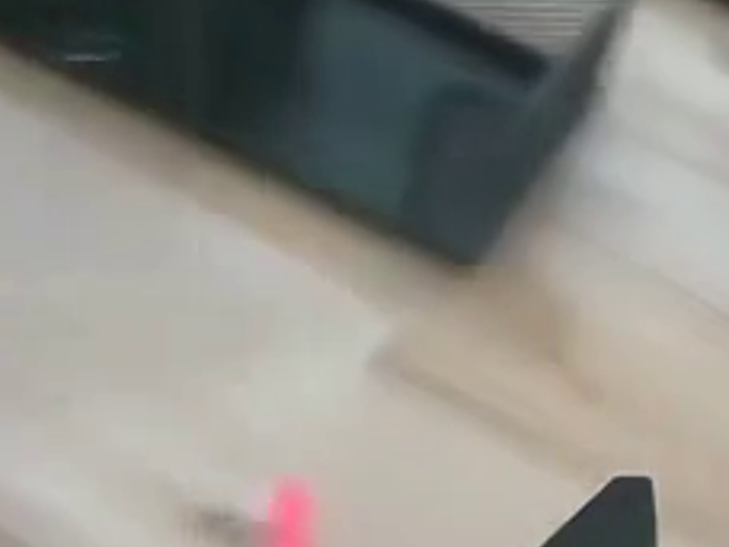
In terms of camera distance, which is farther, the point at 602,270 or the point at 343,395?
the point at 602,270

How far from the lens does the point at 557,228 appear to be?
29.5 cm

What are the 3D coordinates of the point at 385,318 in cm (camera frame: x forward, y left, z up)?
(26.2, -0.6, -1.1)

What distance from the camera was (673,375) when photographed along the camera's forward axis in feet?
0.854

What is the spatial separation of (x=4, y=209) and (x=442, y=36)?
0.151 metres

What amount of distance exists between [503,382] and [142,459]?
8.3 centimetres

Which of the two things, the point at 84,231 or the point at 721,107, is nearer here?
the point at 84,231

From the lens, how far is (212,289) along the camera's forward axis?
26.2cm

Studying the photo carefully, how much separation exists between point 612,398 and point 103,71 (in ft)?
0.517

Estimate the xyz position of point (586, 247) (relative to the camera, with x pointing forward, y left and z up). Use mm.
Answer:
(291, -63, 7)

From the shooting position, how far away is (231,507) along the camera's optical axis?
8.67 inches

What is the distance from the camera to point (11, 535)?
8.31 inches

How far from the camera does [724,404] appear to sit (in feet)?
0.837

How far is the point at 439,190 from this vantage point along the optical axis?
0.874ft

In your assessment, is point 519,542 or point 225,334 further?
point 225,334

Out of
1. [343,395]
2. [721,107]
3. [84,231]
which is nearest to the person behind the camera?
[343,395]

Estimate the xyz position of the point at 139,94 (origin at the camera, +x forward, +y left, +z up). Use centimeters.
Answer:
(29.5, 5.6, 4.6)

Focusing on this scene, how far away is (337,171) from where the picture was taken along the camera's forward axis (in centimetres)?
29.0

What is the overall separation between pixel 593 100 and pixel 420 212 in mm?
97

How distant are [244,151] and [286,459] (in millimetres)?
95

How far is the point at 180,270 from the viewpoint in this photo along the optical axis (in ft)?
0.869

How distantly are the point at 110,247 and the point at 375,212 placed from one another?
6.4 centimetres

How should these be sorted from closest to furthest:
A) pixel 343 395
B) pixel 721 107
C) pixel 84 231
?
pixel 343 395 < pixel 84 231 < pixel 721 107
